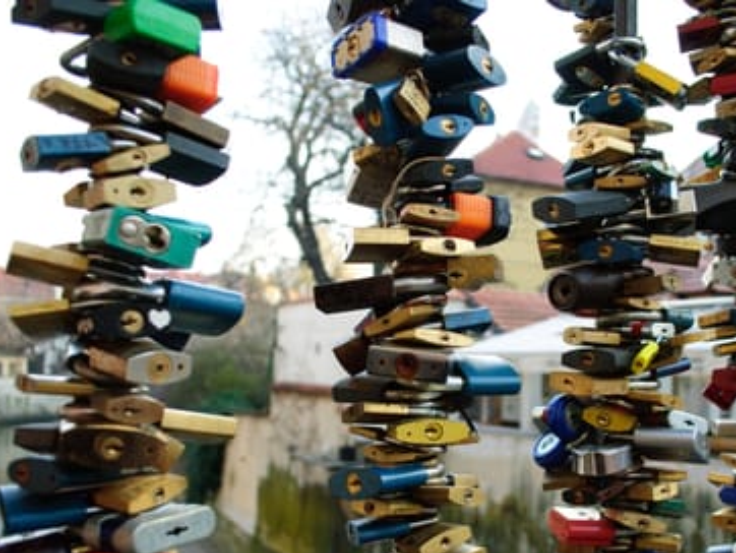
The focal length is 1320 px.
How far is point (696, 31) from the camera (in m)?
0.75
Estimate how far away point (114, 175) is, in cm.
63.3
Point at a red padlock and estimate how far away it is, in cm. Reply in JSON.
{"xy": [580, 525], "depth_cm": 71.1}
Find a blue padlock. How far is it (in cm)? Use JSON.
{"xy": [377, 480], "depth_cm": 66.8}
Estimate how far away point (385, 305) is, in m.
0.68
